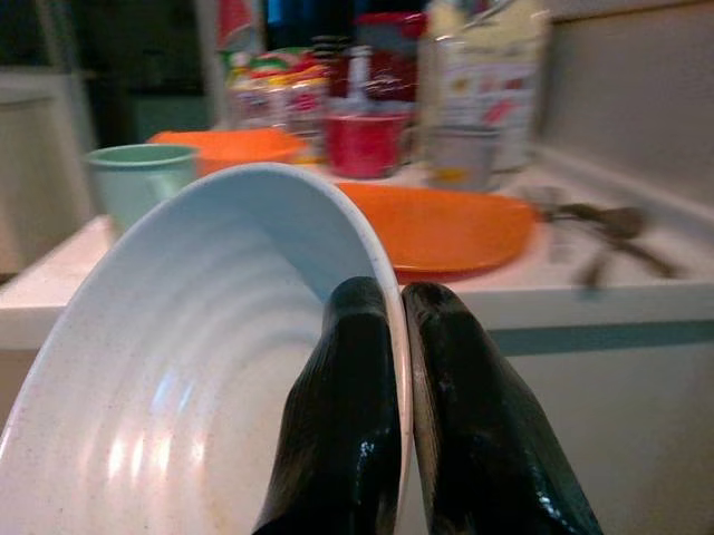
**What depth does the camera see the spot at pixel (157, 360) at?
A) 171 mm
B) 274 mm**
A) 171 mm

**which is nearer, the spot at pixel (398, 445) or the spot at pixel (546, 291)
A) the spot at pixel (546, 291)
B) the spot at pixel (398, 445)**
B) the spot at pixel (398, 445)

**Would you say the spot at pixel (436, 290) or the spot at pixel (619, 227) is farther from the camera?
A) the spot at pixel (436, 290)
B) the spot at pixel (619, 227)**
B) the spot at pixel (619, 227)

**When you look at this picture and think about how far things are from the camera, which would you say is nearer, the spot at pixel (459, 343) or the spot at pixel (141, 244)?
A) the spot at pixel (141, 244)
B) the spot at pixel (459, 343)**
B) the spot at pixel (459, 343)

